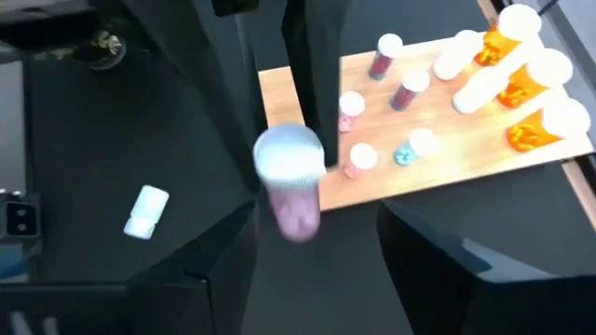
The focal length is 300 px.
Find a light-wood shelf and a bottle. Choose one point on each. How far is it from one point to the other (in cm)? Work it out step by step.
Light-wood shelf: pixel (447, 177), depth ≈ 36.7 cm
Bottle: pixel (297, 213), depth ≈ 11.9 cm
Difference across the image ≈ 18.3 cm
Depth difference = 36.7 − 11.9 = 24.8 cm
Distance = √(difference across the image² + depth difference²) = √(18.3² + 24.8²) = 30.8 cm
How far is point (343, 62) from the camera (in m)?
0.408
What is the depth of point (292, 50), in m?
0.125
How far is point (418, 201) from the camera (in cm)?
40.1
